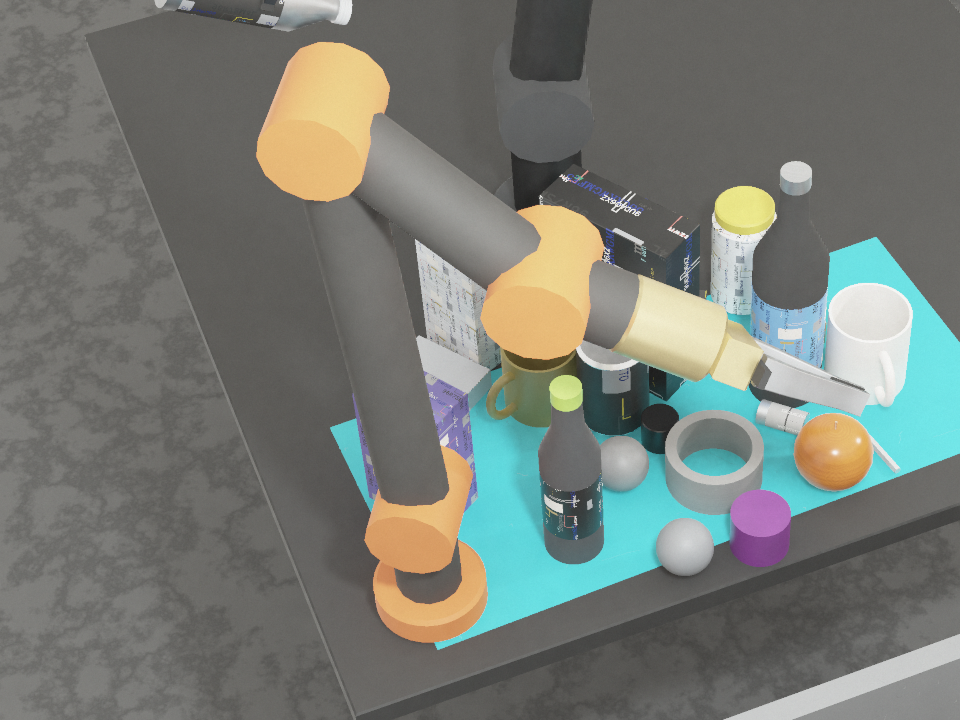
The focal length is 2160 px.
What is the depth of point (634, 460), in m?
2.16
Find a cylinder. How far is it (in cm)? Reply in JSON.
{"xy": [760, 528], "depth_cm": 209.1}
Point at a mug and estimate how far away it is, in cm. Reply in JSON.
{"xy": [869, 323], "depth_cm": 227.7}
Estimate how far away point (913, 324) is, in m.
2.32
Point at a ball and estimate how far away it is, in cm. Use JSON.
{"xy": [623, 463], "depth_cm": 215.4}
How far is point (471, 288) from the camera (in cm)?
221.0
